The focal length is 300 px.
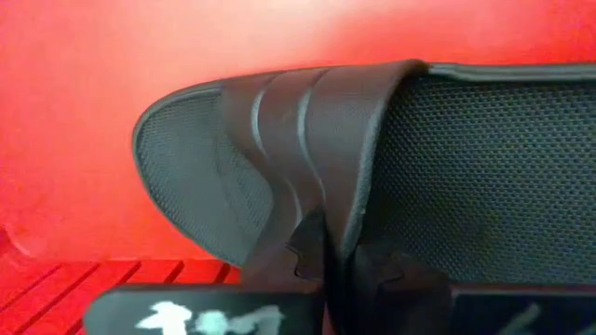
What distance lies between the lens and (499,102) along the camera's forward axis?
0.341ft

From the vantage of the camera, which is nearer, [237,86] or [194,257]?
[237,86]

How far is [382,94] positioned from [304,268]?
0.173 feet

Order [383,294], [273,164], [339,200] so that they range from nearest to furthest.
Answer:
[383,294]
[339,200]
[273,164]

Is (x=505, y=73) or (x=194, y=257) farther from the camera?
(x=194, y=257)

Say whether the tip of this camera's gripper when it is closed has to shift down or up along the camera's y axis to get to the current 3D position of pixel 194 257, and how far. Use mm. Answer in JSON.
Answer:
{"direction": "down", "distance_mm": 38}

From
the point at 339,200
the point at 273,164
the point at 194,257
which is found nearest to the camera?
the point at 339,200

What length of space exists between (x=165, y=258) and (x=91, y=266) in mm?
50

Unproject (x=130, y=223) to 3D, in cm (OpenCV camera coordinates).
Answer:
(-10.7, 3.4, 19.0)

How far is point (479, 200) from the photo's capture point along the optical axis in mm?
116

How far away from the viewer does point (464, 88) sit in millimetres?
103

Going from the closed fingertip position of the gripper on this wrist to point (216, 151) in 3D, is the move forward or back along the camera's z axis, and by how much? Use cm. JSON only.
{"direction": "forward", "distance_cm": 4.3}

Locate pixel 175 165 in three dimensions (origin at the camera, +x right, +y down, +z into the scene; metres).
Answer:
(-0.065, -0.003, 0.159)

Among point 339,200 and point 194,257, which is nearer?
point 339,200

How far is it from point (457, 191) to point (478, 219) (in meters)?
0.015

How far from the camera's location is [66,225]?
0.638ft

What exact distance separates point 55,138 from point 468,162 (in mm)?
212

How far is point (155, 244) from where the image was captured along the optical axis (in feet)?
0.640

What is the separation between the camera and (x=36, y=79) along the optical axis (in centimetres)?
15.7

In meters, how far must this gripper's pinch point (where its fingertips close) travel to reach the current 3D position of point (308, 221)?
0.020

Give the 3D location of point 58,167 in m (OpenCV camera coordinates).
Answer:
(-0.144, -0.001, 0.178)

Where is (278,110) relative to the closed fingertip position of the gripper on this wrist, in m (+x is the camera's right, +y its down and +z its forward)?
(-0.018, -0.041, 0.005)

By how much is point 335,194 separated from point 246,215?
7.8cm

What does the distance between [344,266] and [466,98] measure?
7.3 centimetres

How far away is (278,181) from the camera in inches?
5.26

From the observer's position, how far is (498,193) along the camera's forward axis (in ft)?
0.374

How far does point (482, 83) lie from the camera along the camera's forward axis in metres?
0.100
